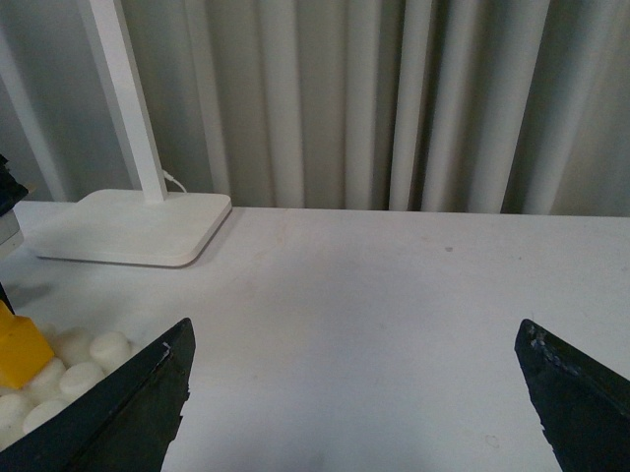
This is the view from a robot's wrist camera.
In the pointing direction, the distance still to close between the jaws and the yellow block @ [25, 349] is 11.1 cm.
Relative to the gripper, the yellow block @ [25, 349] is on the left.
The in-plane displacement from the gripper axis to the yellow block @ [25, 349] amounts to 20.1 cm left and 12.2 cm down.
